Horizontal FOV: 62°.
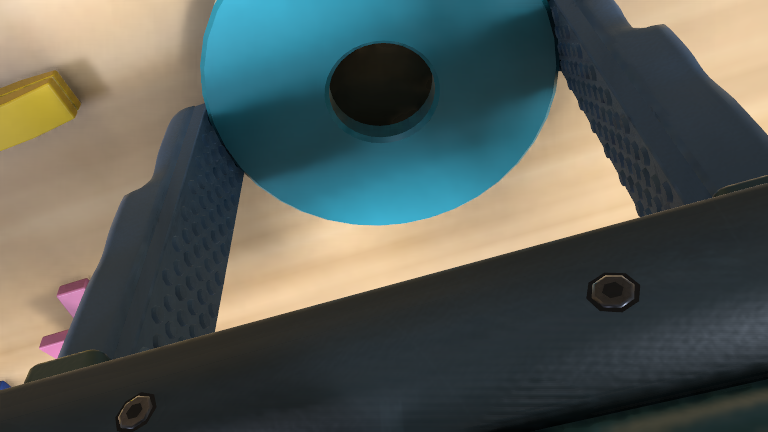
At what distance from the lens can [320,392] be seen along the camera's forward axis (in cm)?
6.2

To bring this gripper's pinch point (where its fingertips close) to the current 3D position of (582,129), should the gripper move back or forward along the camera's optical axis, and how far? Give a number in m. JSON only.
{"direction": "forward", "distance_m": 0.022}

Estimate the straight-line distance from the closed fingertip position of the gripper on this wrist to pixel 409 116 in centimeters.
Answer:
1.8

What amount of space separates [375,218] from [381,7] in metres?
0.057

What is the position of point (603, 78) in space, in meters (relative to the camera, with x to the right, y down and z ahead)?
(0.037, -0.023, 0.106)

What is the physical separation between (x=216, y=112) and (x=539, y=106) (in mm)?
74

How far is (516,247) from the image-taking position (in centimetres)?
19.8

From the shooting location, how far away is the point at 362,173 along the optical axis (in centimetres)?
15.7

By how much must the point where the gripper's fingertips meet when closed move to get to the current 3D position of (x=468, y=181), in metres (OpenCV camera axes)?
(0.022, 0.023, 0.011)

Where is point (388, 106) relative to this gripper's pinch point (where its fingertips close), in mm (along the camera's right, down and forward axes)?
(2, 3, 13)

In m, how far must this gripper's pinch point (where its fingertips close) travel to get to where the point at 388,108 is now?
0.014

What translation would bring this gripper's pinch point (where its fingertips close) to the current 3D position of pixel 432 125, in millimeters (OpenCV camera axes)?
(12, 10, -1)

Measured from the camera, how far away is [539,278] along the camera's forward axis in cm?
6.3

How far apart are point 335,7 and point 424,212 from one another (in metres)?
0.059

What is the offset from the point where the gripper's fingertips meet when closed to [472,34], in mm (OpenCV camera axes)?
(19, -7, -15)

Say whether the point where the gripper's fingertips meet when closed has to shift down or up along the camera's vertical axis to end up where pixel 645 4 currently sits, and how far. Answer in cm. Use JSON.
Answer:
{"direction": "up", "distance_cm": 1.8}

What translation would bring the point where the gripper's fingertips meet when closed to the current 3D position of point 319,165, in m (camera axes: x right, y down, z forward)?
(-0.015, 0.019, 0.005)

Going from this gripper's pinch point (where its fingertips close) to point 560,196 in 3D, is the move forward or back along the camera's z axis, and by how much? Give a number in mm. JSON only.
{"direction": "forward", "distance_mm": 37}

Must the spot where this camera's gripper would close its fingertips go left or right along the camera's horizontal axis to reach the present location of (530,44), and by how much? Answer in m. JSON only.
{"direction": "right", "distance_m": 0.032}

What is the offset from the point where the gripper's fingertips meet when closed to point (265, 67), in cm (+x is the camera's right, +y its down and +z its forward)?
(-2.5, -0.1, -1.3)
